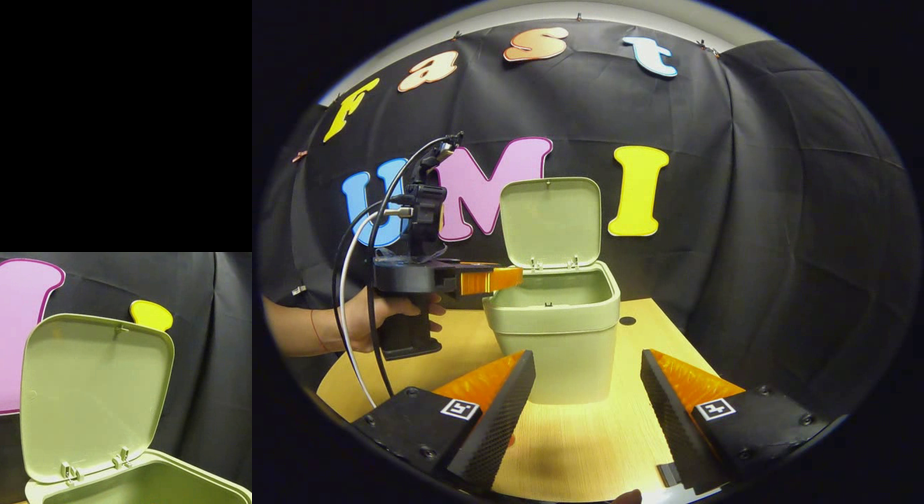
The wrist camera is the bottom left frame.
**Question:** In terms of distance from the camera, does the surface at (13, 311) exceed the surface at (98, 320)?
**Answer:** Yes

**Question:** what is distance of the lid at (94, 394) to the camera
Report lengths in cm. Leave out the unit.
**Answer:** 22.5

**Question:** the depth at the surface at (132, 409), in cm? Leave out the unit.
**Answer:** 27.1

**Question:** Tell me the distance from the camera to the surface at (41, 460). Report lengths in cm. Leave out the unit.
**Answer:** 19.7

**Question:** Is the separation between the surface at (246, 329) and the camera under 100 centimeters?
**Answer:** Yes

**Question:** Tell which is farther away: the surface at (150, 478) or the surface at (110, 423).
**Answer:** surface at (150, 478)

**Question:** If I drew a straight line from the surface at (98, 320) to the lid at (94, 394), how long would it be, in cm? Leave out the unit.
**Answer:** 8.7

